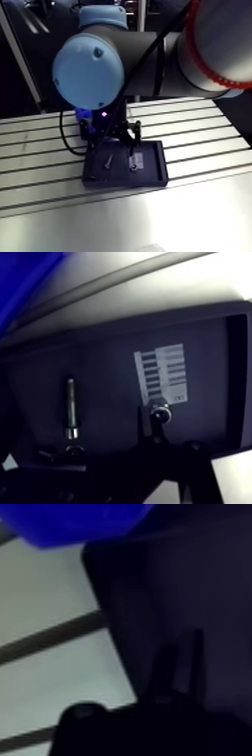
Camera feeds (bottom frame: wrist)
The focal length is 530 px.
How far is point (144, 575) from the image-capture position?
0.633 ft

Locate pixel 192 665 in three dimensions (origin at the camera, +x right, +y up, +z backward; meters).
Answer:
(0.018, -0.010, -0.145)

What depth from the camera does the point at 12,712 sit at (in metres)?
0.255

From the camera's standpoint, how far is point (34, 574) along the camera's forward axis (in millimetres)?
208

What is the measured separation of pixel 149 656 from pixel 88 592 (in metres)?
0.036

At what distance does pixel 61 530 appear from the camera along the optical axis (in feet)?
0.385

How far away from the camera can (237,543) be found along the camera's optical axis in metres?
0.181

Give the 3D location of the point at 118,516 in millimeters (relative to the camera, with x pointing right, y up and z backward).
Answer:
(-2, 30, -137)

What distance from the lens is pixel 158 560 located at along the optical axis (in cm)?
19.0

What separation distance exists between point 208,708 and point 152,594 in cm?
6.0

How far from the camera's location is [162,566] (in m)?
0.191

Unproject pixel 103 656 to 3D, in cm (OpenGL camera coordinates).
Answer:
(-1.0, -1.1, -22.6)

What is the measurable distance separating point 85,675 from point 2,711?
5.3 cm

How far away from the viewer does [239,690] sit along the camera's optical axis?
0.218 metres

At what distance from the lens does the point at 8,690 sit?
0.247 metres

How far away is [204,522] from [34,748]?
16.6 cm

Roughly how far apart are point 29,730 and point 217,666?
0.345 ft
